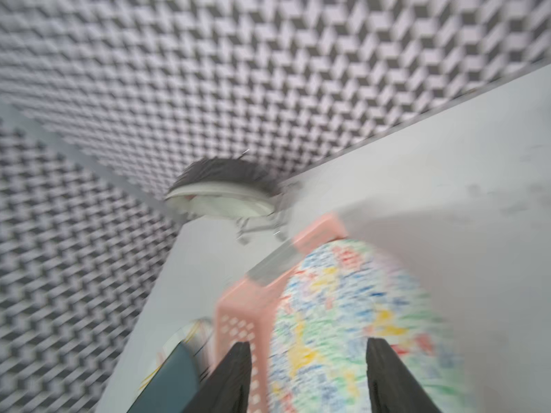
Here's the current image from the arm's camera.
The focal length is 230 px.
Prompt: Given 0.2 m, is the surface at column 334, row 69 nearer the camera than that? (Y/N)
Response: N.

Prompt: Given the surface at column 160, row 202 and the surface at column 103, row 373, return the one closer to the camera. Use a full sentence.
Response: Between the surface at column 160, row 202 and the surface at column 103, row 373, the one closer to the camera is the surface at column 103, row 373.

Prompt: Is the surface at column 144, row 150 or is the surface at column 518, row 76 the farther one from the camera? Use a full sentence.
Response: Checking the surface at column 144, row 150 against the surface at column 518, row 76, the farther from the camera turns out to be the surface at column 144, row 150.

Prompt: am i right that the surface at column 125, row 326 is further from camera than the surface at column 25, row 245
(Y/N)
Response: Y.

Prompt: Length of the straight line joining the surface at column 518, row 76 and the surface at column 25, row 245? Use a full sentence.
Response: The distance of the surface at column 518, row 76 from the surface at column 25, row 245 is about 0.979 m.

